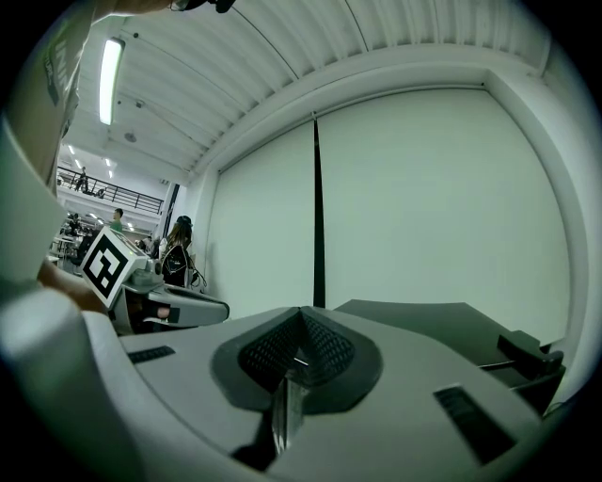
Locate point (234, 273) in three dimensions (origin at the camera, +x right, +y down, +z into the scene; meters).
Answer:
(-0.633, 0.338, 1.262)

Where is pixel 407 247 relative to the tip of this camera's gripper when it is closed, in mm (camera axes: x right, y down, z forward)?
(554, -7, 519)

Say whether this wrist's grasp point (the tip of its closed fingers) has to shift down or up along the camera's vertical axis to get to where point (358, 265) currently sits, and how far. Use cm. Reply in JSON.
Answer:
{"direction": "down", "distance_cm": 9.8}

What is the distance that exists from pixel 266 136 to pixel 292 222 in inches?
44.81

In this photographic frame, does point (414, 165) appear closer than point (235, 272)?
Yes

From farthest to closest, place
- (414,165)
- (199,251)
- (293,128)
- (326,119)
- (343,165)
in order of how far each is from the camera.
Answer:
(199,251) → (293,128) → (326,119) → (343,165) → (414,165)

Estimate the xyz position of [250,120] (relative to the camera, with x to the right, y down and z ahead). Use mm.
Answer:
(-561, -1309, 1269)

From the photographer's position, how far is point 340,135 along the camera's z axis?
0.954 m

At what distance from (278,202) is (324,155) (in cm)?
51.6

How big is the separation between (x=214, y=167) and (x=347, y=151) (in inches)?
76.19

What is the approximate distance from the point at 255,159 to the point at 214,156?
807 mm

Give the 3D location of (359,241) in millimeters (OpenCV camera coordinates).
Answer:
(338, 19, 779)

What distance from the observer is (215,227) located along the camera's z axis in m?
1.635

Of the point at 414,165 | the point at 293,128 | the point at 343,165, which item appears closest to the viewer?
the point at 414,165

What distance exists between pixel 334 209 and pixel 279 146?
0.924m

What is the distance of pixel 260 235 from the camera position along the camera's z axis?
3.806ft

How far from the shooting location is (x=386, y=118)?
0.764 metres

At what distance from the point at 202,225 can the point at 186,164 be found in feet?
4.719

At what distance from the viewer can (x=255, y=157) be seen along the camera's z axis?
4.776 ft

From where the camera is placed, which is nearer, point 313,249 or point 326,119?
point 313,249

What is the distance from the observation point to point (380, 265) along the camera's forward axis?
27.19 inches

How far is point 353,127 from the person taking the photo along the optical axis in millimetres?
901

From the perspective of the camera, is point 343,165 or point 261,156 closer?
point 343,165

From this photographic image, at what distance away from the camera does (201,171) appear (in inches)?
74.95

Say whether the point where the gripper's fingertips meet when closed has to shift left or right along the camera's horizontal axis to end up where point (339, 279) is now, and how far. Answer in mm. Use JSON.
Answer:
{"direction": "right", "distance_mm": 234}

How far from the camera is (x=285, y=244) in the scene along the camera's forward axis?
1.004m

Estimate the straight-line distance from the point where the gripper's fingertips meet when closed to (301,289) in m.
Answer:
0.817
